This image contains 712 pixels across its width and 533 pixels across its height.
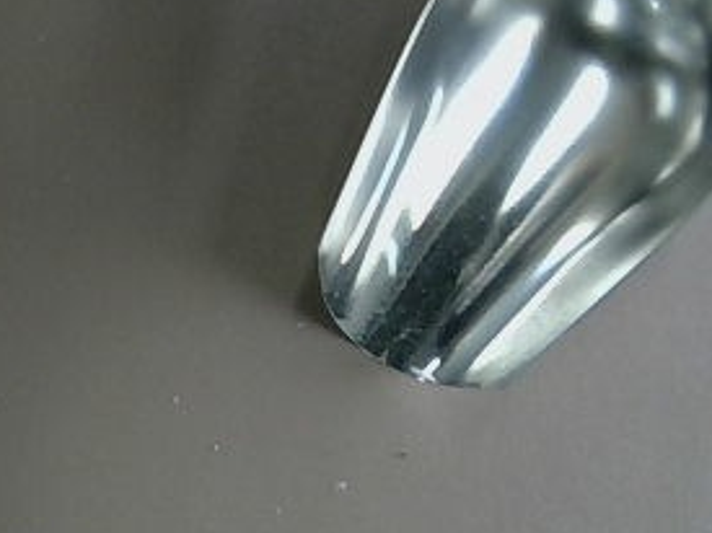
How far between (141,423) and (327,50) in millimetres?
126

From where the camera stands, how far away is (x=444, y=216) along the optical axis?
0.352m

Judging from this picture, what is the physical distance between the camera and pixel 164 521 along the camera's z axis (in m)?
0.349

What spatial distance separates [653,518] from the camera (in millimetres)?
377

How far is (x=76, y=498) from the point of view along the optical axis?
34.5 cm

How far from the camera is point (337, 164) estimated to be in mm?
368

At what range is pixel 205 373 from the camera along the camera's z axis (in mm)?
355

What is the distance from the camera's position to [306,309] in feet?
1.189

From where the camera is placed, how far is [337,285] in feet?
1.141

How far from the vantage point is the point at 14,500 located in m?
0.341

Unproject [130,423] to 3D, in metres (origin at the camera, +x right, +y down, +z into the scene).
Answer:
(-0.067, 0.046, 0.350)

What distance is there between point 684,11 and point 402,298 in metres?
0.112

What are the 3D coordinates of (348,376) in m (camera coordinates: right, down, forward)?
(-0.002, 0.033, 0.363)

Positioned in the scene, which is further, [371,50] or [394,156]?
[371,50]

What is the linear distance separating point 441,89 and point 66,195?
4.44 inches

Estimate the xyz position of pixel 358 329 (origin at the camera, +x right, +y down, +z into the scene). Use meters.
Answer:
(0.001, 0.019, 0.354)

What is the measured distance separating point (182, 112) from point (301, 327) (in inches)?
2.88

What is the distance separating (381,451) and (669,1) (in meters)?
0.153

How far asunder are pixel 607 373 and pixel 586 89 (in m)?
0.087
